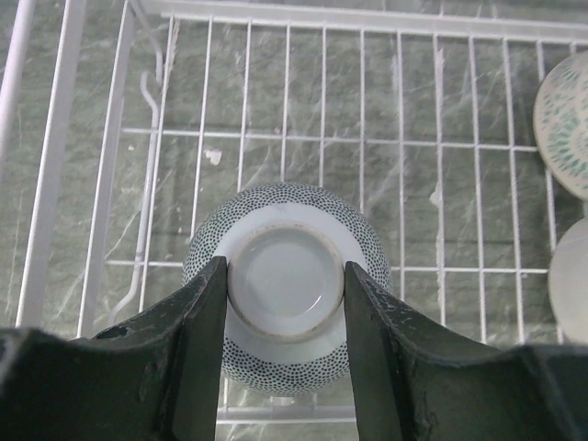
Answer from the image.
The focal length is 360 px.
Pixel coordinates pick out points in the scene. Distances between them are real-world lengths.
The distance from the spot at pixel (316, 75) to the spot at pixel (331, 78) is 12 mm.
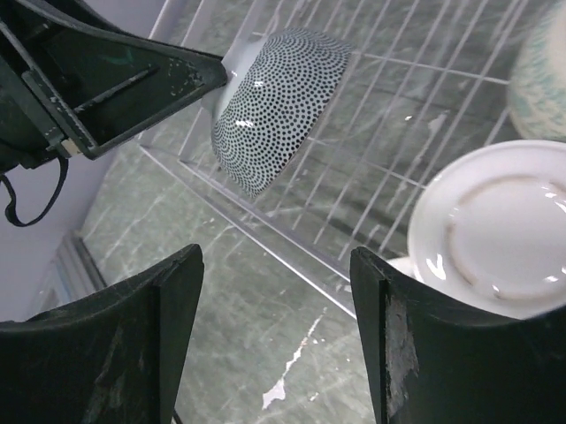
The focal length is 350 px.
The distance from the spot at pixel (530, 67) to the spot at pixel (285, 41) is 133 mm.
